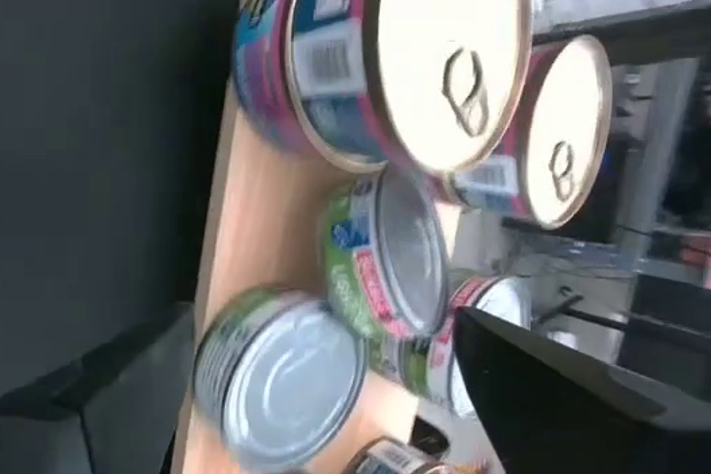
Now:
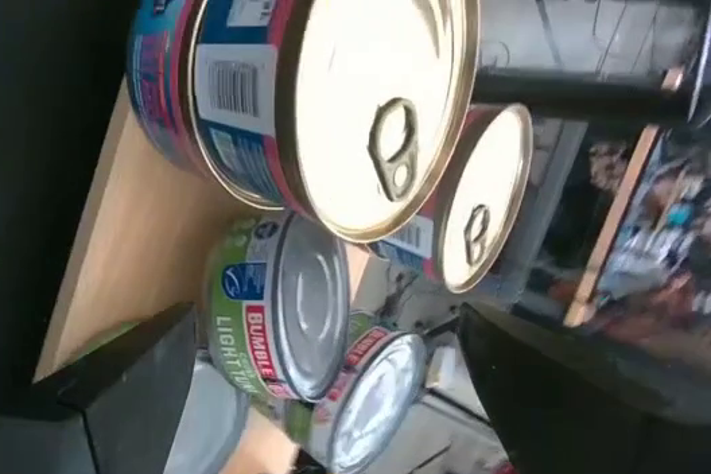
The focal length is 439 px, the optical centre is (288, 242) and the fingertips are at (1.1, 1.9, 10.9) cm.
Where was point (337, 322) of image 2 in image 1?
[437, 264]
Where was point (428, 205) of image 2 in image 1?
[508, 140]
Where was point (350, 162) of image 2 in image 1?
[430, 106]
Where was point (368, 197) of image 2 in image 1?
[449, 135]
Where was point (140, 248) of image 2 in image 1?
[259, 224]
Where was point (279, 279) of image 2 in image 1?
[380, 225]
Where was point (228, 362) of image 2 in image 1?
[346, 306]
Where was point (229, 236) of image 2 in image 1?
[332, 200]
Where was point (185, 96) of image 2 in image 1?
[287, 82]
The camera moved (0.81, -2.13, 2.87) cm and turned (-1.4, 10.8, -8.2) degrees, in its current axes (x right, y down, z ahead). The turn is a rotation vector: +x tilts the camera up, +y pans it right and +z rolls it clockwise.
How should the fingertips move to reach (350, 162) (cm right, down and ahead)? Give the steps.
Same point in image 1: (430, 106)
Lens distortion: small
Without the rotation = (430, 106) rotated by (1.4, -10.8, 8.2) degrees = (362, 116)
Parallax in y = 116 - 162 = -46 px
Pixels from centre = 116 - 242 = -126 px
Depth = (focal length · move down - pixels from centre · move ahead) / parallax = (439 · (-2.13) - (-126) · 2.87) / (-46) = (-935.07 - (-361.62)) / (-46) = -573.45 / (-46) = 12.5 cm
Right of the camera = (x - centre x) · depth / focal length = (350 - 288) · 12.5 / 439 = 1.8 cm
Down from the camera = (y - centre y) · depth / focal length = (162 - 242) · 12.5 / 439 = -2.3 cm
From the fingertips = (right, down, depth) - fingertips = (1.8, -2.3, 12.5) - (1.1, 1.9, 10.9) = (0.7, -4.2, 1.6) cm
If I closed now, would that point be between the fingertips? no
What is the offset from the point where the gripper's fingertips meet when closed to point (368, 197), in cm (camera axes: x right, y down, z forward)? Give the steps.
Same point in image 1: (449, 135)
Lens distortion: small
Without the rotation = (449, 135) rotated by (1.4, -10.8, 8.2) degrees = (375, 147)
Parallax in y = 147 - 197 = -50 px
Pixels from centre = 147 - 242 = -95 px
Depth = (focal length · move down - pixels from centre · move ahead) / parallax = (439 · (-2.13) - (-95) · 2.87) / (-50) = (-935.07 - (-272.65)) / (-50) = -662.42 / (-50) = 13.2 cm
Right of the camera = (x - centre x) · depth / focal length = (368 - 288) · 13.2 / 439 = 2.4 cm
Down from the camera = (y - centre y) · depth / focal length = (197 - 242) · 13.2 / 439 = -1.4 cm
From the fingertips = (right, down, depth) - fingertips = (2.4, -1.4, 13.2) - (1.1, 1.9, 10.9) = (1.3, -3.3, 2.3) cm
If I closed now, would that point be between the fingertips? no
